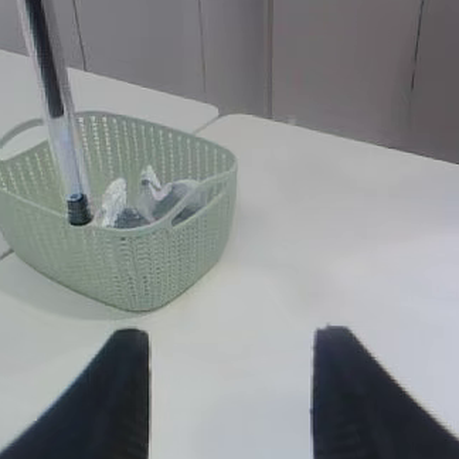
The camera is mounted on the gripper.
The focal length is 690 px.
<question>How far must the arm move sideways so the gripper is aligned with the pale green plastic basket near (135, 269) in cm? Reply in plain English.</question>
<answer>It's 6.8 centimeters left.</answer>
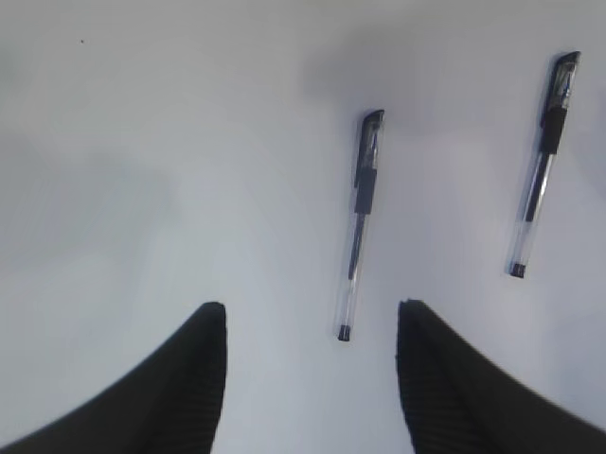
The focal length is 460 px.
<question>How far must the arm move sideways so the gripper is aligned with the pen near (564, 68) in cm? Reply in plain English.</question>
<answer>It's 16.4 centimeters right.</answer>
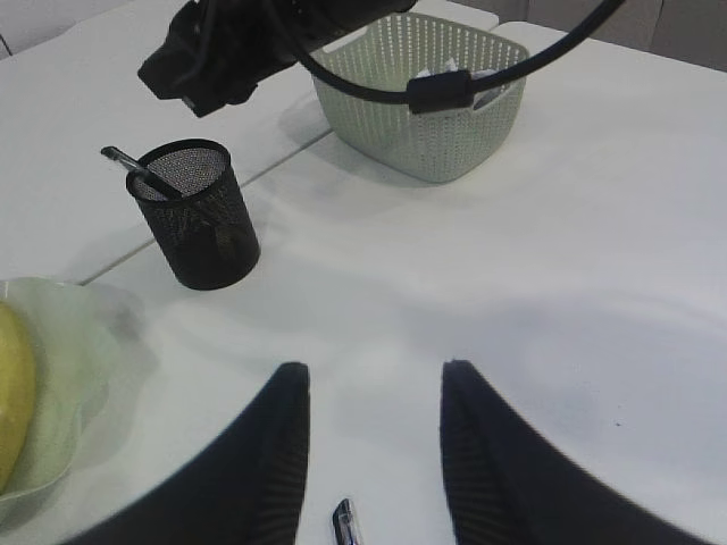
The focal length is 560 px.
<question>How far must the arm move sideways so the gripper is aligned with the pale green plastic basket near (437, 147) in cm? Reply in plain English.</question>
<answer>It's 6.4 centimeters right.</answer>
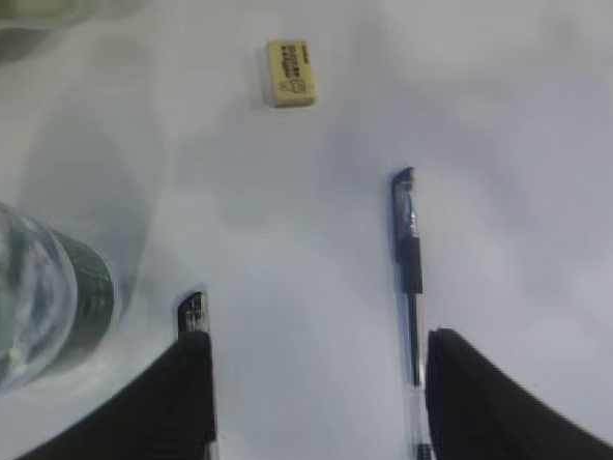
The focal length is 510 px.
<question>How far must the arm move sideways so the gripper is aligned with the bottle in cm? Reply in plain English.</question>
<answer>It's 7.6 centimeters left.</answer>
